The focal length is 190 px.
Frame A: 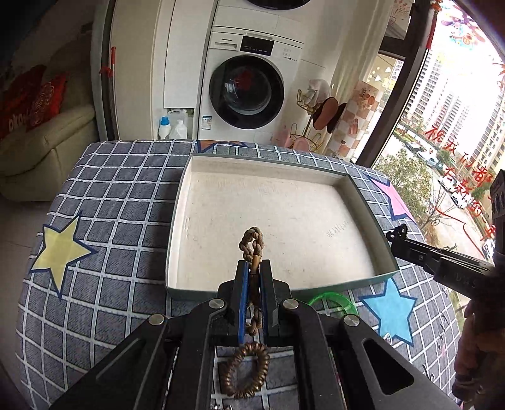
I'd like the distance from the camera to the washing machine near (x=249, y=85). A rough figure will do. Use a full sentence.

Looking through the camera, the washing machine near (x=249, y=85) is about 979 mm away.

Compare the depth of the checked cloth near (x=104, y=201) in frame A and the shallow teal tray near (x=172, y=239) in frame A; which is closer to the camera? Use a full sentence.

The checked cloth near (x=104, y=201) in frame A and the shallow teal tray near (x=172, y=239) in frame A differ in depth, and the closer of them is the shallow teal tray.

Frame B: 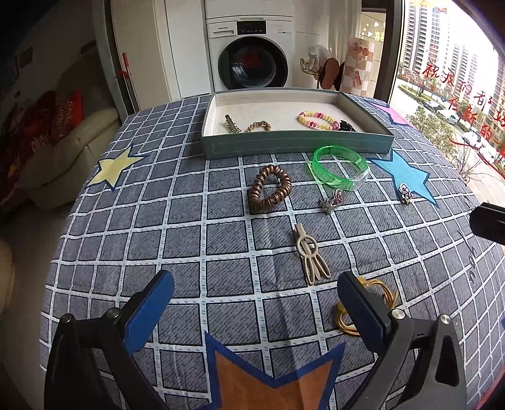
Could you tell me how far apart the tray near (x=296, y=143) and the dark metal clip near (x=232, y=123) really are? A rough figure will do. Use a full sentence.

The distance from the tray near (x=296, y=143) to the dark metal clip near (x=232, y=123) is 120 mm.

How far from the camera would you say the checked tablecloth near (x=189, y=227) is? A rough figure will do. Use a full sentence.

The checked tablecloth near (x=189, y=227) appears at a camera distance of 183 mm.

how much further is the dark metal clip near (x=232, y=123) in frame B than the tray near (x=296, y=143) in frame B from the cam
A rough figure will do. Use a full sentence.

The dark metal clip near (x=232, y=123) in frame B is farther from the camera than the tray near (x=296, y=143) in frame B by 53 mm.

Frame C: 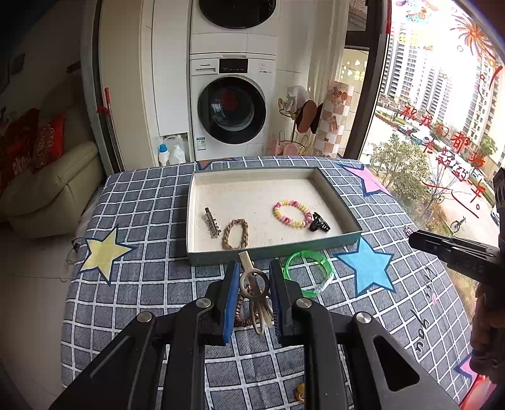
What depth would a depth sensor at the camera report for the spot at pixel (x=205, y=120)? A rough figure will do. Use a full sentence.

The spot at pixel (x=205, y=120) is at a depth of 1232 mm.

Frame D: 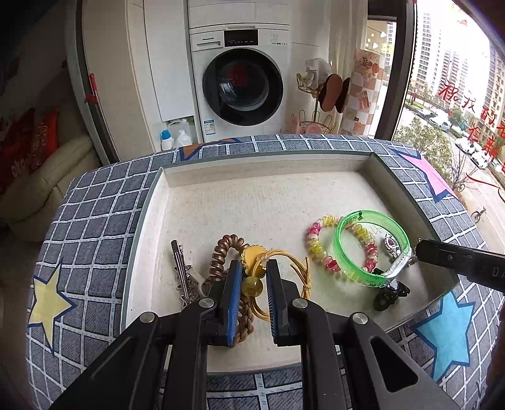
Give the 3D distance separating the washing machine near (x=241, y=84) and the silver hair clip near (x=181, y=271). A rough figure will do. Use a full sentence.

The washing machine near (x=241, y=84) and the silver hair clip near (x=181, y=271) are 1105 mm apart.

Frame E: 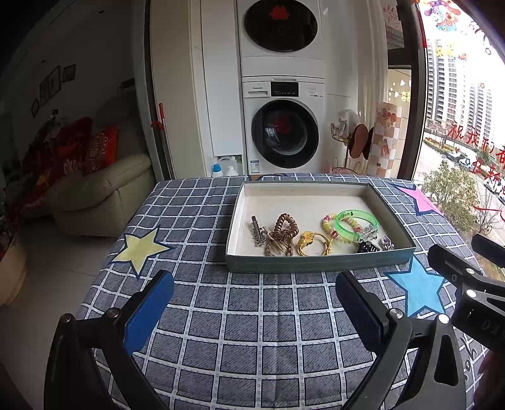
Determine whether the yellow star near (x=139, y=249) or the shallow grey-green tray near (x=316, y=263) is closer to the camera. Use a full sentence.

Of the yellow star near (x=139, y=249) and the shallow grey-green tray near (x=316, y=263), the lower depth value goes to the shallow grey-green tray.

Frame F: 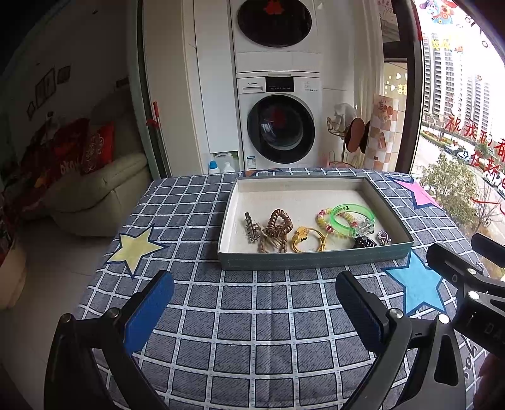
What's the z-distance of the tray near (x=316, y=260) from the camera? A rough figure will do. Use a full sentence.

The scene depth at the tray near (x=316, y=260) is 237 mm.

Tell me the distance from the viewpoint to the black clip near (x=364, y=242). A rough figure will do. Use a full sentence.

The black clip near (x=364, y=242) lies at roughly 251 mm from the camera.

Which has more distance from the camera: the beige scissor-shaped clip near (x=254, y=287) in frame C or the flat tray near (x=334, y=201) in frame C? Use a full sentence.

Depth comparison of the flat tray near (x=334, y=201) in frame C and the beige scissor-shaped clip near (x=254, y=287) in frame C: the farther is the flat tray.

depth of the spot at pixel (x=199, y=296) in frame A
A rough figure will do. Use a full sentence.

Measured from the camera, the spot at pixel (x=199, y=296) in frame A is 164 mm away.

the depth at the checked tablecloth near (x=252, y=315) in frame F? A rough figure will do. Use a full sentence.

In camera coordinates, the checked tablecloth near (x=252, y=315) in frame F has a depth of 203 mm.

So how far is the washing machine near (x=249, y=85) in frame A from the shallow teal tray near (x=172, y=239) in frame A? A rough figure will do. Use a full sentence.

The 3D distance between the washing machine near (x=249, y=85) in frame A and the shallow teal tray near (x=172, y=239) in frame A comes to 1130 mm.

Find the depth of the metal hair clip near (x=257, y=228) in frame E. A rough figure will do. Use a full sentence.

In camera coordinates, the metal hair clip near (x=257, y=228) in frame E has a depth of 320 mm.

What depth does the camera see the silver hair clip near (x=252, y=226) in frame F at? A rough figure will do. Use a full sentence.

The camera is separated from the silver hair clip near (x=252, y=226) in frame F by 312 mm.

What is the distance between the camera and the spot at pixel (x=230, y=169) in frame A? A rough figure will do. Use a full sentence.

The spot at pixel (x=230, y=169) in frame A lies at roughly 306 mm from the camera.

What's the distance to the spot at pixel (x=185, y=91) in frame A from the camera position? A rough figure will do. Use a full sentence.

The spot at pixel (x=185, y=91) in frame A appears at a camera distance of 1047 mm.

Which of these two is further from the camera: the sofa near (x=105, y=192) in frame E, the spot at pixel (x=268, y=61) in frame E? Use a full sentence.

For the sofa near (x=105, y=192) in frame E versus the spot at pixel (x=268, y=61) in frame E, the deeper object is the spot at pixel (x=268, y=61) in frame E.

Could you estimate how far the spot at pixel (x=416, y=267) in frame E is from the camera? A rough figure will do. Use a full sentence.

The camera is separated from the spot at pixel (x=416, y=267) in frame E by 228 mm.

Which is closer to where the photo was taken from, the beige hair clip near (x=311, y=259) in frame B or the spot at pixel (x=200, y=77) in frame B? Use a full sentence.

For the beige hair clip near (x=311, y=259) in frame B versus the spot at pixel (x=200, y=77) in frame B, closer to the camera is the beige hair clip near (x=311, y=259) in frame B.

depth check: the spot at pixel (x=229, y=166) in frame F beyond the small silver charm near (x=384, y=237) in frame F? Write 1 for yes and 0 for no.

1

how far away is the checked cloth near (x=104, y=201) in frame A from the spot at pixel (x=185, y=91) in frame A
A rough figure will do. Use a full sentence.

The straight-line distance between the spot at pixel (x=185, y=91) in frame A and the checked cloth near (x=104, y=201) in frame A is 1180 mm.

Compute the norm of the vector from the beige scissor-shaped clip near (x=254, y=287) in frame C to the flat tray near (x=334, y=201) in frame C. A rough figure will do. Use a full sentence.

A string stretched from the beige scissor-shaped clip near (x=254, y=287) in frame C to the flat tray near (x=334, y=201) in frame C would measure 325 mm.

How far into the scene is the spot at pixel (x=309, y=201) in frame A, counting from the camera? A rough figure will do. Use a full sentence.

Relative to the camera, the spot at pixel (x=309, y=201) in frame A sits at a depth of 308 mm.

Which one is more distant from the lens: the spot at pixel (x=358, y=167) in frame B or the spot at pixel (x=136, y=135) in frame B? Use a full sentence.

Between the spot at pixel (x=358, y=167) in frame B and the spot at pixel (x=136, y=135) in frame B, the one lying at greater depth is the spot at pixel (x=136, y=135) in frame B.

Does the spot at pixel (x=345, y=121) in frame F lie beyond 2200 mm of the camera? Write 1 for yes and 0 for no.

0

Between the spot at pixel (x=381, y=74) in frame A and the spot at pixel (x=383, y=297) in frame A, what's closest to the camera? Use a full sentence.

For the spot at pixel (x=381, y=74) in frame A versus the spot at pixel (x=383, y=297) in frame A, closer to the camera is the spot at pixel (x=383, y=297) in frame A.

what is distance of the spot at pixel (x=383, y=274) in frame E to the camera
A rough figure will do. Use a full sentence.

Seen from the camera, the spot at pixel (x=383, y=274) in frame E lies at a depth of 232 mm.

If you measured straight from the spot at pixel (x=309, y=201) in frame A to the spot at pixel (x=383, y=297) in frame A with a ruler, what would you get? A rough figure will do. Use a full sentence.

The spot at pixel (x=309, y=201) in frame A and the spot at pixel (x=383, y=297) in frame A sit about 194 mm from each other.

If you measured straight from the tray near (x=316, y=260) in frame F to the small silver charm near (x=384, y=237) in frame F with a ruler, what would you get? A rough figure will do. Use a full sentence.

Measured in 3D, the distance from the tray near (x=316, y=260) in frame F to the small silver charm near (x=384, y=237) in frame F is 140 mm.

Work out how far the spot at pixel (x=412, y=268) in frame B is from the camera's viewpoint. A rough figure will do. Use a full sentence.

The camera sees the spot at pixel (x=412, y=268) in frame B at a depth of 141 mm.

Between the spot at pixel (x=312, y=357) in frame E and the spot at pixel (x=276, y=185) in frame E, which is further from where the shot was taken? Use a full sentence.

Comparing how far the spot at pixel (x=276, y=185) in frame E and the spot at pixel (x=312, y=357) in frame E are from the camera, the farther is the spot at pixel (x=276, y=185) in frame E.

